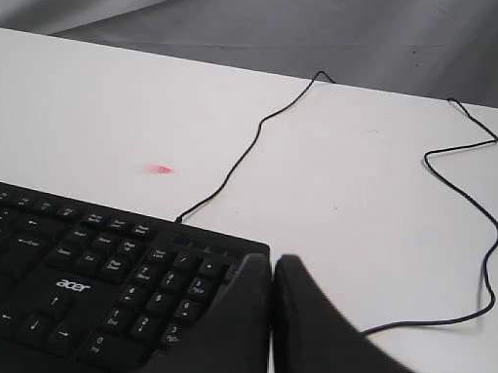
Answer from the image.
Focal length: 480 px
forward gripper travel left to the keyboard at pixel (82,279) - 17.7 centimeters
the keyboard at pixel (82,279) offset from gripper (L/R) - left by 12.2 centimeters
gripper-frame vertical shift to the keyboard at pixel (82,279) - down by 10.0 centimeters
